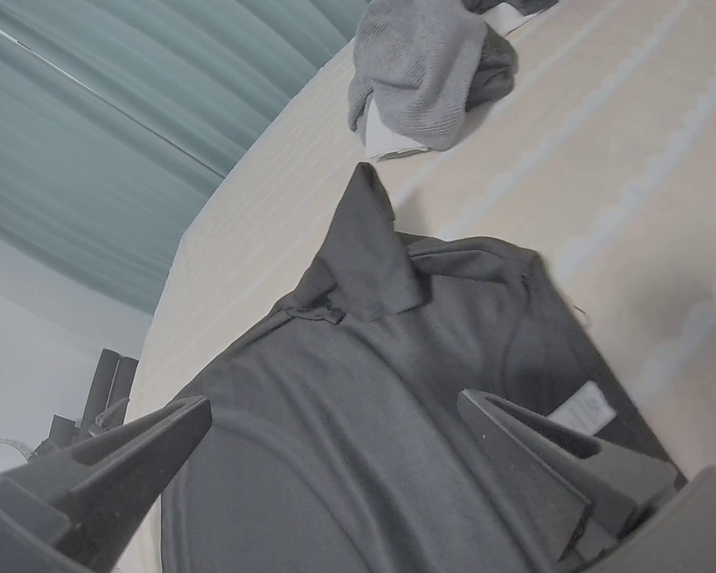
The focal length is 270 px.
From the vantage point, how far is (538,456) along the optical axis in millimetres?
55

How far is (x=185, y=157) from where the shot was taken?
1.196 meters

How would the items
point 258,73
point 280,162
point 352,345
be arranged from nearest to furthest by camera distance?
point 352,345 → point 280,162 → point 258,73

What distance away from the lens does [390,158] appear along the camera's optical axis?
0.287 m

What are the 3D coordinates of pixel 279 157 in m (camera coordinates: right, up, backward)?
(-0.186, 0.314, -0.598)

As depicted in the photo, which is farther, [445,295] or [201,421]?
[445,295]

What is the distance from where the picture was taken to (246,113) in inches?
44.36

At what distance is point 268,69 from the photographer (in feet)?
3.260

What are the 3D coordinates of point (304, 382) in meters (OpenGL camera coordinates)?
(-0.046, -0.086, -0.232)

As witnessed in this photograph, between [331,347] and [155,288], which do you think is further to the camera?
[155,288]

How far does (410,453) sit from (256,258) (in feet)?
1.195

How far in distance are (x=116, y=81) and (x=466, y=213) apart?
5.451ft

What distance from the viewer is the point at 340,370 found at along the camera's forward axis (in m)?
0.213

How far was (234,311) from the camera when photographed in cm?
39.0

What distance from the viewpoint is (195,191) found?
136.0cm

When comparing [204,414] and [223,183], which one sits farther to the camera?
[223,183]

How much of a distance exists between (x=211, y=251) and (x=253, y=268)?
0.337 meters

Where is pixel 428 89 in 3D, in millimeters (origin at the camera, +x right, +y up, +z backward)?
(63, 163, -193)

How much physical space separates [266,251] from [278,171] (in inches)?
9.75

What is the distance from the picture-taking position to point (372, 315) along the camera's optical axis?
8.07 inches

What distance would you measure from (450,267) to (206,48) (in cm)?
145.0

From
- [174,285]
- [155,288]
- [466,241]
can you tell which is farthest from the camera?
[155,288]

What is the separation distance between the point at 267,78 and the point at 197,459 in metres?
1.437
